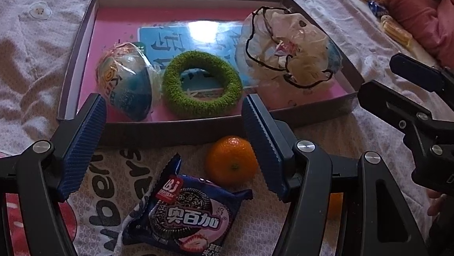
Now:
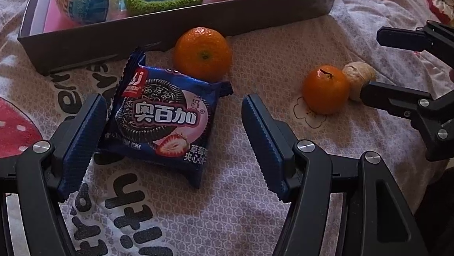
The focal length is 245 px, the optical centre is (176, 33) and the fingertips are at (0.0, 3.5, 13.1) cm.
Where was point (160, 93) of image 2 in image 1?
[191, 200]
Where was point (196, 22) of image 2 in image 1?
[231, 128]
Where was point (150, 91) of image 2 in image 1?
[183, 198]
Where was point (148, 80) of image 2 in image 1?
[183, 189]
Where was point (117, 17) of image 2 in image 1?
[158, 115]
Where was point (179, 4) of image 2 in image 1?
[217, 106]
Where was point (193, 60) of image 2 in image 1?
[223, 169]
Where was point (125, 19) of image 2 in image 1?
[166, 122]
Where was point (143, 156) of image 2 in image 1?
[168, 248]
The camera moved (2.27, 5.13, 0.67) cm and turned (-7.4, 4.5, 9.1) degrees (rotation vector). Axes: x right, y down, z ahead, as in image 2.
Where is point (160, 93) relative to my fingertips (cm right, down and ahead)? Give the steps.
In image 1: (191, 200)
Lens distortion: too large to triangulate
Estimated depth ~ 13.3 cm
Right of the camera = (x - centre x) * depth / focal length = (160 - 176) * 13.3 / 245 = -0.9 cm
Down from the camera = (y - centre y) * depth / focal length = (93 - 33) * 13.3 / 245 = 3.3 cm
Offset = (right, down, depth) - fingertips = (-0.9, 3.3, 13.3) - (0.0, 3.5, 13.1) = (-0.9, -0.2, 0.2) cm
Between the fingers? yes
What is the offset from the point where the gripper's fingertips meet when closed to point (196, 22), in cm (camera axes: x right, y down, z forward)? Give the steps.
In image 1: (231, 128)
Lens distortion: too large to triangulate
Estimated depth ~ 18.1 cm
Right of the camera = (x - centre x) * depth / focal length = (196 - 176) * 18.1 / 245 = 1.5 cm
Down from the camera = (y - centre y) * depth / focal length = (22 - 33) * 18.1 / 245 = -0.8 cm
Offset = (right, down, depth) - fingertips = (1.5, -0.8, 18.1) - (0.0, 3.5, 13.1) = (1.5, -4.3, 5.0) cm
Between the fingers? no
